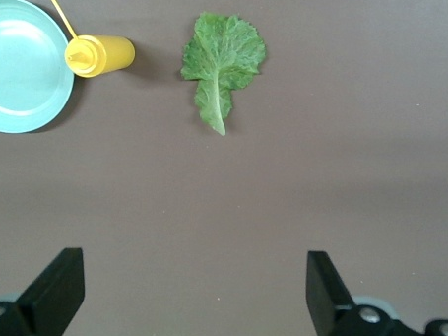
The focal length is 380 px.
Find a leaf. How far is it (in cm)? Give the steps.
Location: (224, 54)
Edges: (196, 104), (241, 20)
Size in pixels = √((241 − 196)² + (104 − 20)²) = 95 px
Actual size ≈ 13.8 cm
Depth = focal length × actual size / size in pixels = 380 × 13.8 / 95 = 55.2 cm
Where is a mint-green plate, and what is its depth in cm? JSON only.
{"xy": [8, 77], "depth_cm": 57.4}
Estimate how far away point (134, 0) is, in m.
0.553
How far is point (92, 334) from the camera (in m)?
0.661
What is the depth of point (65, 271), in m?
0.132
